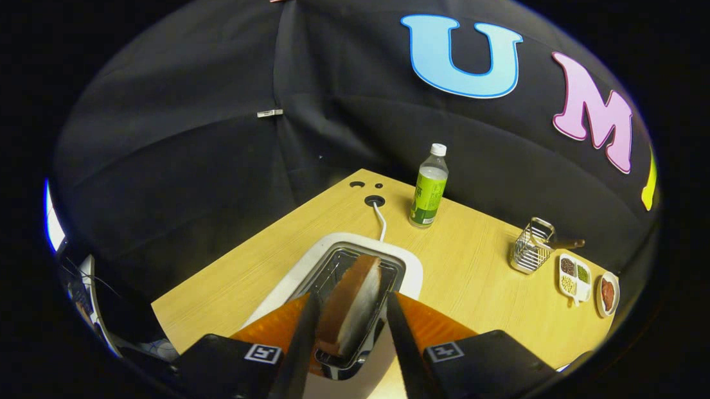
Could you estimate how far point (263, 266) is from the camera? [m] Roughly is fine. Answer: 0.36 m or so.
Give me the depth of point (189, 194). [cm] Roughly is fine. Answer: 53 cm, roughly.
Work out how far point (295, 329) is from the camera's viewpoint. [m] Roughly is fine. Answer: Approximately 0.09 m.
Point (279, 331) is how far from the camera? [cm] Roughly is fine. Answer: Its depth is about 8 cm.
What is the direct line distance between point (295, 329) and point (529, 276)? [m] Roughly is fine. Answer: About 0.50 m, straight-line.
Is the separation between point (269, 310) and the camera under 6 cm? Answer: no
